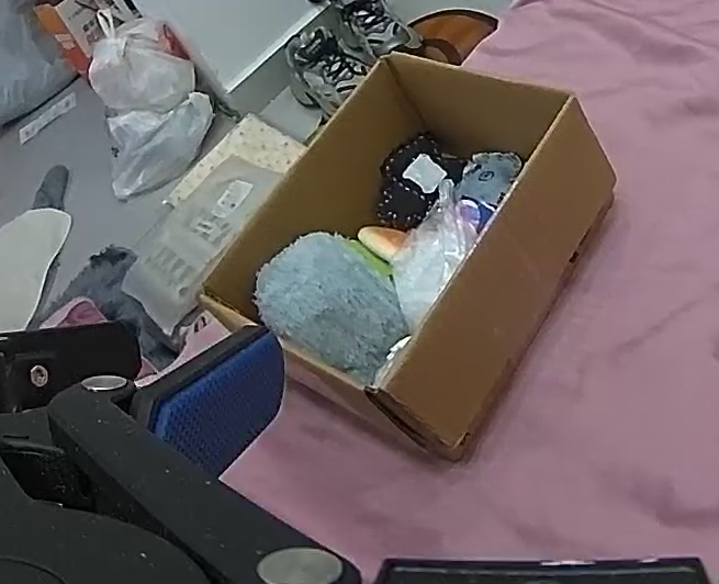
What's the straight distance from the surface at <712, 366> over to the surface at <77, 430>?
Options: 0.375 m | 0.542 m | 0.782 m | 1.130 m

0.375 m

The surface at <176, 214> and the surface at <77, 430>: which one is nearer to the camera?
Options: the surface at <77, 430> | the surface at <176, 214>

the surface at <77, 430>

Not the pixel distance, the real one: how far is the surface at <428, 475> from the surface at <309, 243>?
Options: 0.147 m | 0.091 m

0.147 m

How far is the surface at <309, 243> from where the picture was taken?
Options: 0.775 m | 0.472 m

0.472 m

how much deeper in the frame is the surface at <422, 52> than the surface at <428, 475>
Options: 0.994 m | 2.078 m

0.994 m

